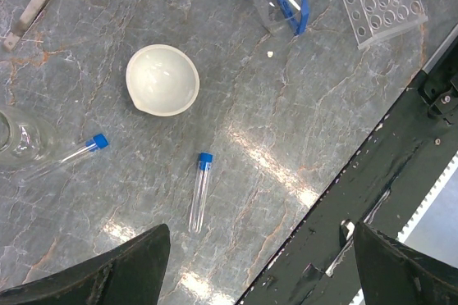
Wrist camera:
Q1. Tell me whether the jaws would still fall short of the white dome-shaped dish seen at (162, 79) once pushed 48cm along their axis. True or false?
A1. false

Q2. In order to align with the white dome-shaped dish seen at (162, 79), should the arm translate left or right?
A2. left

